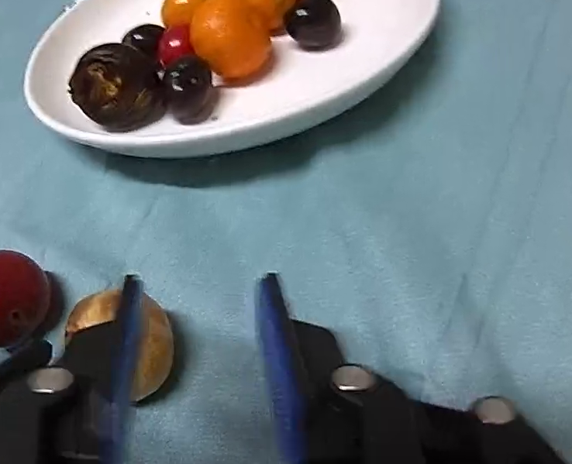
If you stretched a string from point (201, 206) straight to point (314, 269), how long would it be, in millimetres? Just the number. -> 61
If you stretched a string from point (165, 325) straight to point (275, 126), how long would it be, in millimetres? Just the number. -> 86
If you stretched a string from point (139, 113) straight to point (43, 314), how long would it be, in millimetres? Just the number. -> 111
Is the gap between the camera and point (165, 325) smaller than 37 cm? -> yes
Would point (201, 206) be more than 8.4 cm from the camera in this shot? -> yes
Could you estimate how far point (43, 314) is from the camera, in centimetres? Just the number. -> 17.3
